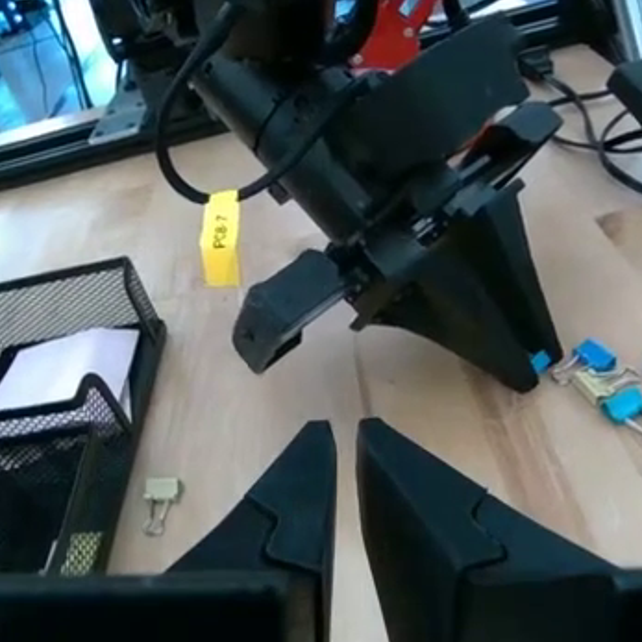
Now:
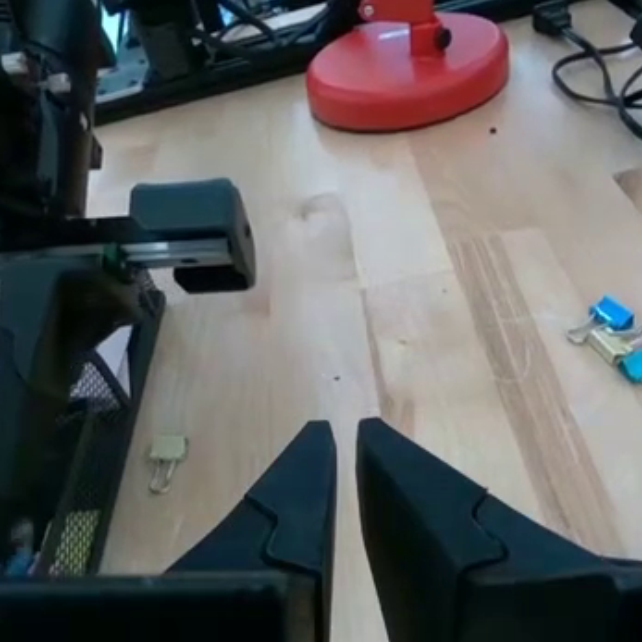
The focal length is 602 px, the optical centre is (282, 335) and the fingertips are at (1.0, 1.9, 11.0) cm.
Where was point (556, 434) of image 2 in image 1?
[542, 476]
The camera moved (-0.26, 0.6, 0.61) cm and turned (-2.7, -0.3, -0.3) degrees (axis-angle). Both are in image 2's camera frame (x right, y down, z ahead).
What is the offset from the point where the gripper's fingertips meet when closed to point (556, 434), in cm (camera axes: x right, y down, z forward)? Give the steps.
In image 1: (542, 476)
Lens distortion: small
Without the rotation = (542, 476) rotated by (2.7, 0.3, 0.3) degrees = (542, 448)
Parallax in x = 542 − 556 = -14 px
Pixels from centre = 542 − 282 = 260 px
Depth = (focal length × move right − pixels from centre × move ahead) / parallax = (602 × (-0.26) − 260 × 0.61) / (-14) = (-156.52 − 158.6) / (-14) = -315.12 / (-14) = 22.5 cm
Right of the camera = (x − centre x) × depth / focal length = (556 − 282) × 22.5 / 602 = 10.2 cm
Down from the camera = (y − centre y) × depth / focal length = (434 − 335) × 22.5 / 602 = 3.7 cm
Offset = (right, down, depth) − fingertips = (10.2, 3.7, 22.5) − (1.0, 1.9, 11.0) = (9.2, 1.8, 11.5) cm
If I closed now, would that point be between the fingertips? no
